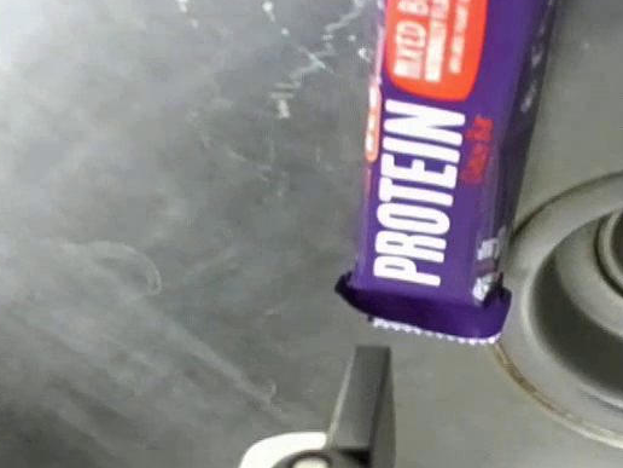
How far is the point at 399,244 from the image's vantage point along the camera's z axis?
8.71 inches

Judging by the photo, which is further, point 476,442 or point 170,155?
point 476,442

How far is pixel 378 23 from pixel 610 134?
60 millimetres

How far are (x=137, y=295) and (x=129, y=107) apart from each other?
0.237 feet

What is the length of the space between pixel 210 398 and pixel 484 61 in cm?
17.7

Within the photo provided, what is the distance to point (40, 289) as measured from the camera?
0.29 metres

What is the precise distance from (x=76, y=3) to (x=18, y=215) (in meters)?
0.08

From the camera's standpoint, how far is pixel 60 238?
0.28 metres

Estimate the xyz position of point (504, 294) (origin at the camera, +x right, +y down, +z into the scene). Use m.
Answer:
(0.053, 0.016, 0.236)

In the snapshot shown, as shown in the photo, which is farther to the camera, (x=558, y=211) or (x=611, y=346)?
(x=611, y=346)

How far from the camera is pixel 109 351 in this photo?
0.999 feet

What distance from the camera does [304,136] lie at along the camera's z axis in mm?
229

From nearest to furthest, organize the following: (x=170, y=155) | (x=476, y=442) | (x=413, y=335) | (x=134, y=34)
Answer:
(x=134, y=34), (x=170, y=155), (x=413, y=335), (x=476, y=442)

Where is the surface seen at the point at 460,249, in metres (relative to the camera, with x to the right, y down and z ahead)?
(0.037, 0.004, 0.217)

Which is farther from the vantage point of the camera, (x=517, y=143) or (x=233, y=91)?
(x=233, y=91)

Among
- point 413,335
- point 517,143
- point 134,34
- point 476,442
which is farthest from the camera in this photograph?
point 476,442

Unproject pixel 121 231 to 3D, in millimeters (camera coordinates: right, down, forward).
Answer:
(-54, 0, 271)

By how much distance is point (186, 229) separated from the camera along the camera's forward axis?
0.866ft

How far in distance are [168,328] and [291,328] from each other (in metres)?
0.04

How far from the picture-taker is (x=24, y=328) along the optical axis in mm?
299

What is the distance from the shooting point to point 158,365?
306mm

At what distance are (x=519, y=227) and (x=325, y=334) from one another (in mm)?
77

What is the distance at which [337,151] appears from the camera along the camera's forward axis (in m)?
0.23
